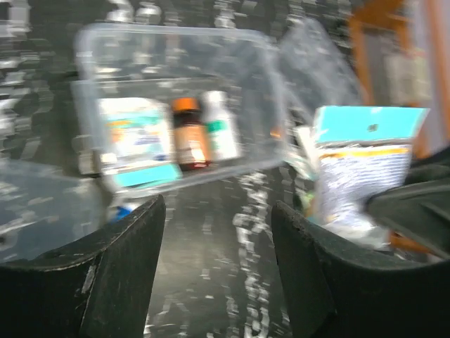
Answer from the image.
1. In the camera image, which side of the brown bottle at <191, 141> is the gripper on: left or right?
Right.
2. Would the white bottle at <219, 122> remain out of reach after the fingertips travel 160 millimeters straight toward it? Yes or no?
Yes.
